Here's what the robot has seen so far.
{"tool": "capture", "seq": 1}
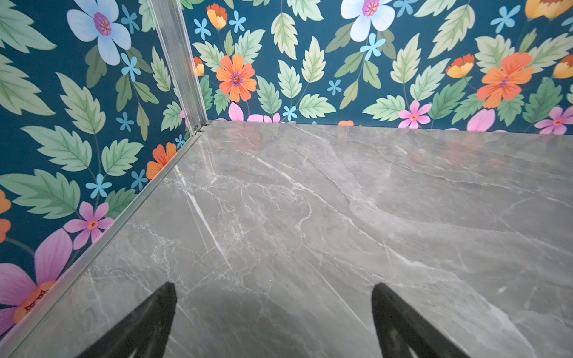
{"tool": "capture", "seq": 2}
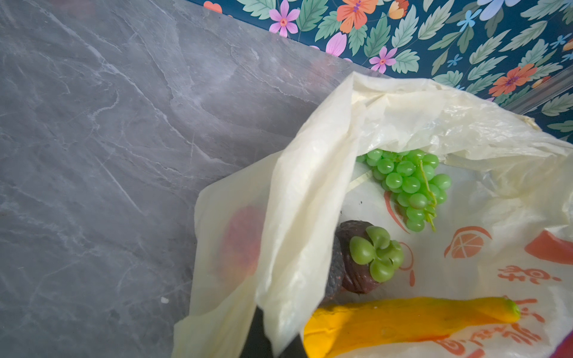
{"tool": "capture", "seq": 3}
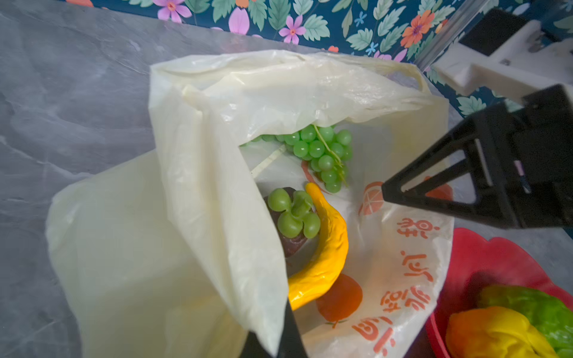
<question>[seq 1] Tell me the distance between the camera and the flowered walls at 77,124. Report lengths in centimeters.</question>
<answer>25.9 cm</answer>
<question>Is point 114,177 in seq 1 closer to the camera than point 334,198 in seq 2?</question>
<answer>no</answer>
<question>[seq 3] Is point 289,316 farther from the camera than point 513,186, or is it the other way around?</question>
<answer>point 513,186</answer>
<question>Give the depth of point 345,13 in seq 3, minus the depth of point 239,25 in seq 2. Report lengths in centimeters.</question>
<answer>10.2 cm</answer>
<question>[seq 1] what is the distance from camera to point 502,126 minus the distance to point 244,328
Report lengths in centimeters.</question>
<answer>23.1 cm</answer>
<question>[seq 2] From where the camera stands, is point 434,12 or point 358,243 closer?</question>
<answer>point 358,243</answer>
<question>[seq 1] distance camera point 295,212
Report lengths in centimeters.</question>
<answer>24.4 cm</answer>
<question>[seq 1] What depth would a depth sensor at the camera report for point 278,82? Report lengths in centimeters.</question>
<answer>41.5 cm</answer>
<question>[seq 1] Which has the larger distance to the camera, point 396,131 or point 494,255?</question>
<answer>point 396,131</answer>
